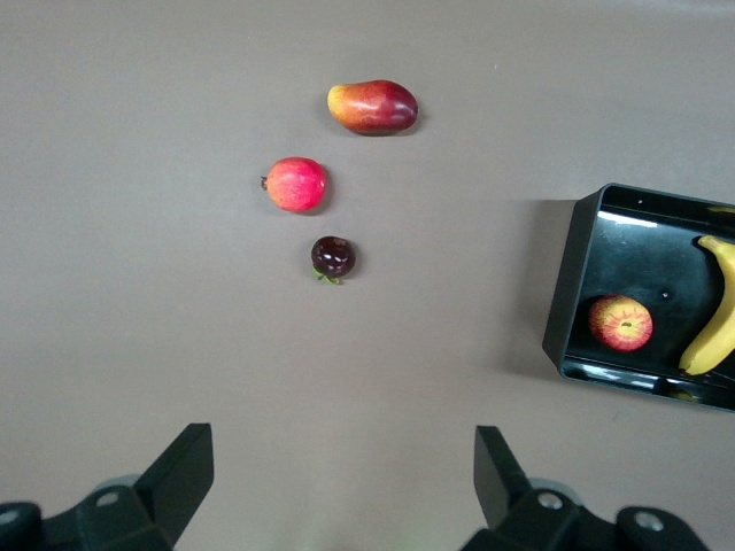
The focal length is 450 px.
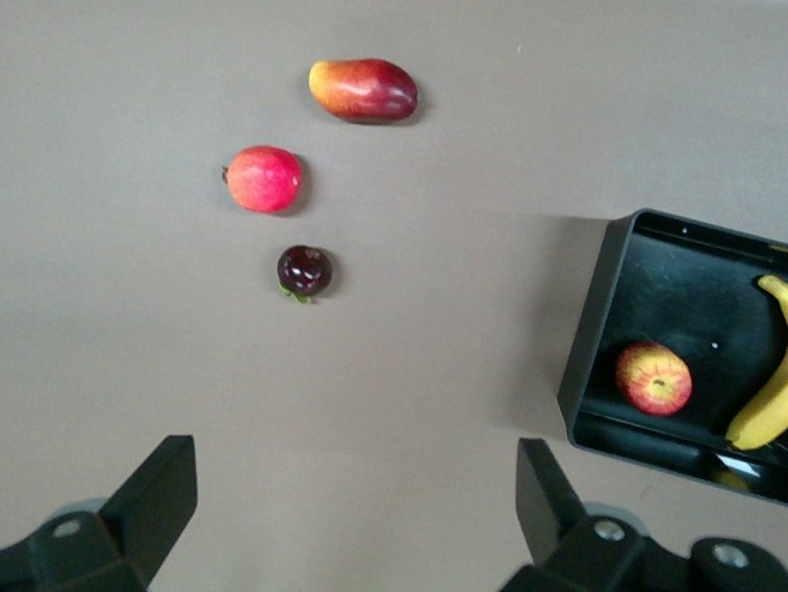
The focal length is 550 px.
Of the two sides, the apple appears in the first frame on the right.
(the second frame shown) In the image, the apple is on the right.
